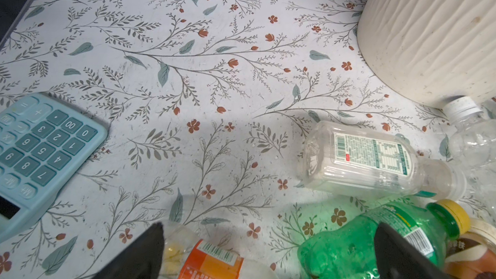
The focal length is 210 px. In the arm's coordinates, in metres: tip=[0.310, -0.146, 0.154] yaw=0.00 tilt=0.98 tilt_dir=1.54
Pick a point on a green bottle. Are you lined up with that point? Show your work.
Green bottle: at (335, 255)
Where the gripper would land if lowered vertically: (259, 240)
Gap right in the image: about 0.060 m
Gap up in the image: about -0.010 m
Image right, in the arm's axes = (cos(yaw), sin(yaw)) = (cos(0.00), sin(0.00)) = (1.000, 0.000)
Image up, in the arm's axes = (-sin(yaw), cos(yaw)) = (0.000, 1.000)
Move = gap right * image right + gap up * image up = 0.060 * (1.000, 0.000) + (-0.010) * (0.000, 1.000) = (0.060, -0.010) m
New position = tip + move = (0.310, -0.146) + (0.060, -0.010) = (0.370, -0.156) m
Length of the move = sqrt(0.060^2 + (-0.010)^2) = 0.061 m
Lined up (within 0.02 m)? 0.061 >= 0.02, so no
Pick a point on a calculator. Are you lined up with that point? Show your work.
Calculator: at (27, 150)
Where the gripper would land if lowered vertically: (259, 240)
Gap right in the image: about -0.246 m
Gap up in the image: about 0.078 m
Image right, in the arm's axes = (cos(yaw), sin(yaw)) = (cos(0.00), sin(0.00)) = (1.000, 0.000)
Image up, in the arm's axes = (-sin(yaw), cos(yaw)) = (0.000, 1.000)
Move = gap right * image right + gap up * image up = -0.246 * (1.000, 0.000) + 0.078 * (0.000, 1.000) = (-0.246, 0.078) m
New position = tip + move = (0.310, -0.146) + (-0.246, 0.078) = (0.064, -0.068) m
Length of the move = sqrt((-0.246)^2 + 0.078^2) = 0.258 m
Lined up (within 0.02 m)? 0.258 >= 0.02, so no
